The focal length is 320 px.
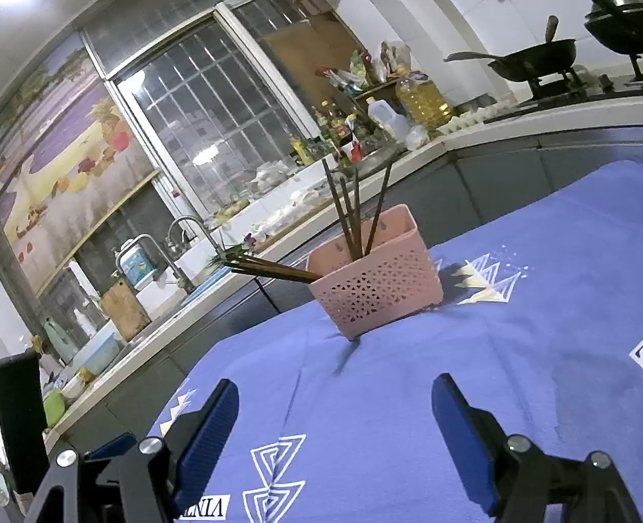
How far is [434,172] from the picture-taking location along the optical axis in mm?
974

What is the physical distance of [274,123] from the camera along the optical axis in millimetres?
1585

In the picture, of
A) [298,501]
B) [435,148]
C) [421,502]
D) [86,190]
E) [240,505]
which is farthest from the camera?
[86,190]

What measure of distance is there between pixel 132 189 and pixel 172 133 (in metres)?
0.378

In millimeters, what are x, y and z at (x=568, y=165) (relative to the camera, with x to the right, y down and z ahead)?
(557, -244, 538)

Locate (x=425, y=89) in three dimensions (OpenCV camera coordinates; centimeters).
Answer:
(39.9, -69.7, 107.9)

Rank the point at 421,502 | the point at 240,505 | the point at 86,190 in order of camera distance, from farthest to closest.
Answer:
the point at 86,190
the point at 240,505
the point at 421,502

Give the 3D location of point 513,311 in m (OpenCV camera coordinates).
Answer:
(0.210, 0.049, 0.296)

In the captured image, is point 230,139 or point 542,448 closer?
point 542,448

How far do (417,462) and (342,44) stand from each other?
1807 millimetres

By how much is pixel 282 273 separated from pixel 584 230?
423 millimetres

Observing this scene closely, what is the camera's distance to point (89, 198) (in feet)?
4.194

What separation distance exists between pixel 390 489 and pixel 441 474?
4.6 centimetres

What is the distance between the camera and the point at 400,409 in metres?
0.280

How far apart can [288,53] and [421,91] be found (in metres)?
0.759

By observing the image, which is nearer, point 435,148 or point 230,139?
point 435,148

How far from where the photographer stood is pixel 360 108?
1.266 m

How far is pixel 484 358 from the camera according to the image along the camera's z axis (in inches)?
10.69

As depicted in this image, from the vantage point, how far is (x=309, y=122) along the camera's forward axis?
146.0 centimetres

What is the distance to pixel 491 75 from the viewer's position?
101.7cm

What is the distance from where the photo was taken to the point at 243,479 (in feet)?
0.989

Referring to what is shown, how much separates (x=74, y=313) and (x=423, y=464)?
1831 millimetres

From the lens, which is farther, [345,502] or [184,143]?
[184,143]
